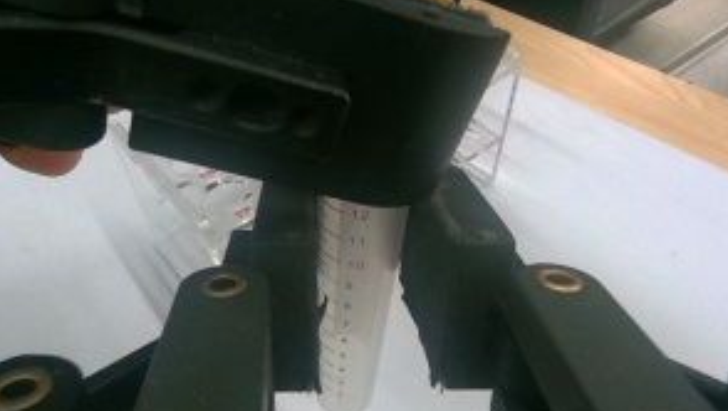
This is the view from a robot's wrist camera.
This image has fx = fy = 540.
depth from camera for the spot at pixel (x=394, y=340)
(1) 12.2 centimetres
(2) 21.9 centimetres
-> (2) 21.9 centimetres
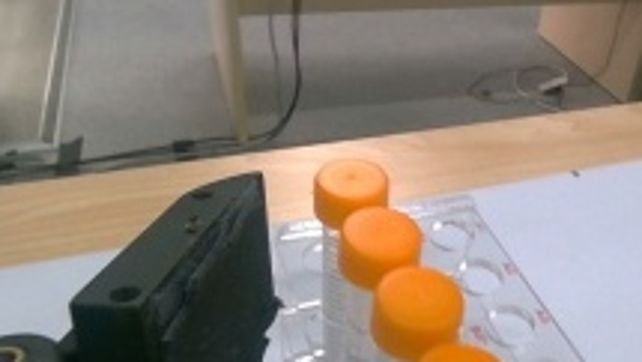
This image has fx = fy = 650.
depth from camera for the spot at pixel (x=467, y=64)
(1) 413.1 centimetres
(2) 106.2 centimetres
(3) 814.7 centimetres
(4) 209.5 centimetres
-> (4) 209.5 centimetres
